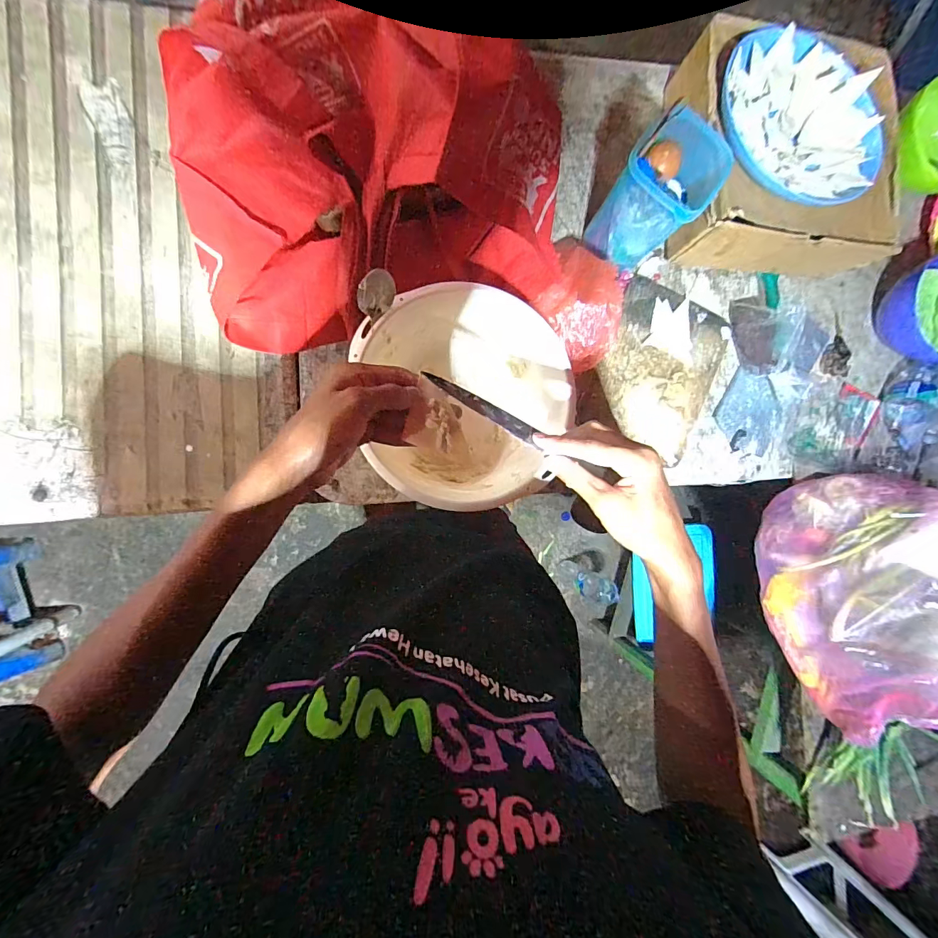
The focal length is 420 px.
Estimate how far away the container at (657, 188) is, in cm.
50.5
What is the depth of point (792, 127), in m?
0.485
